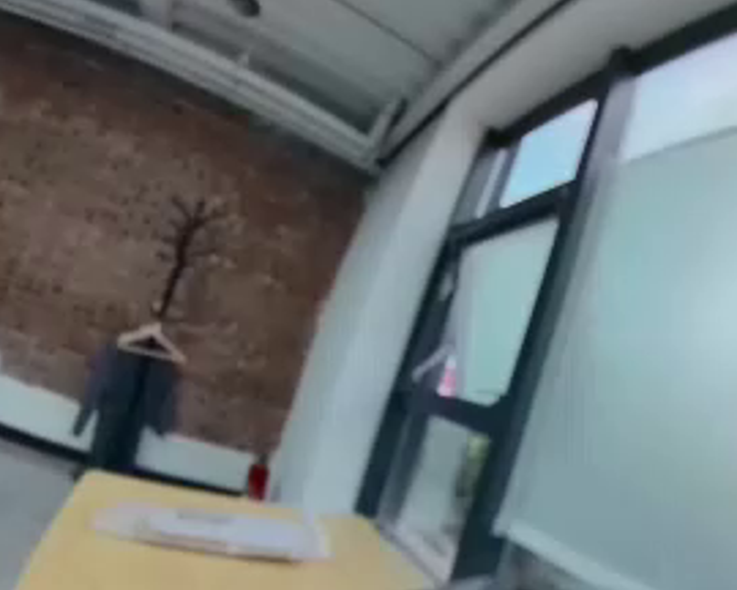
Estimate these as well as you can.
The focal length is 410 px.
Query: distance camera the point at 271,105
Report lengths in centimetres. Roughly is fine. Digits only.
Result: 285
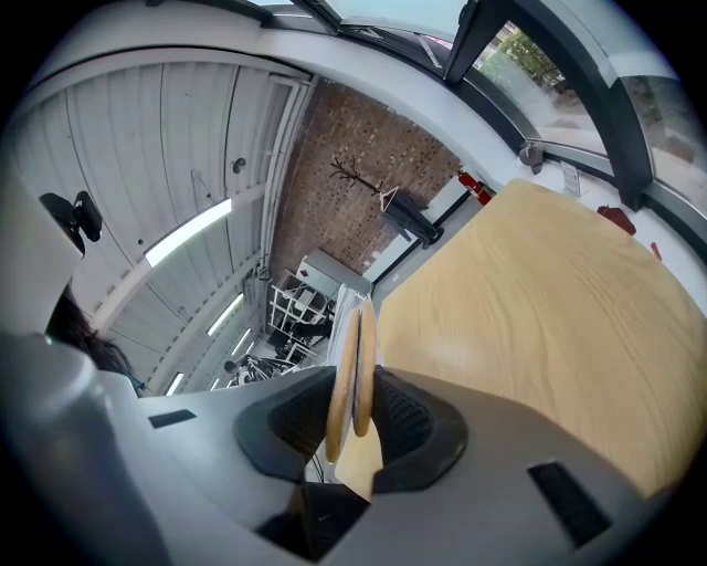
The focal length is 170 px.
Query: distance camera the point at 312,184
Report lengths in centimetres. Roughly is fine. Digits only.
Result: 248
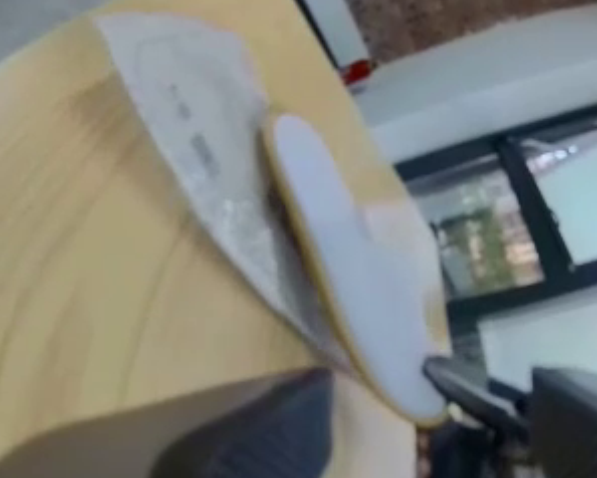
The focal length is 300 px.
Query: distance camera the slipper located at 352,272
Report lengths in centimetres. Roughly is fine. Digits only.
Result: 22
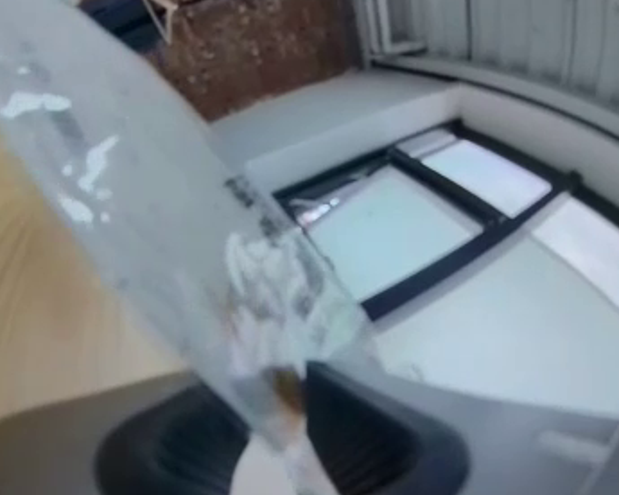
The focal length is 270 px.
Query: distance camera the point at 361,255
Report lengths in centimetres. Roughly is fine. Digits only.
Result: 136
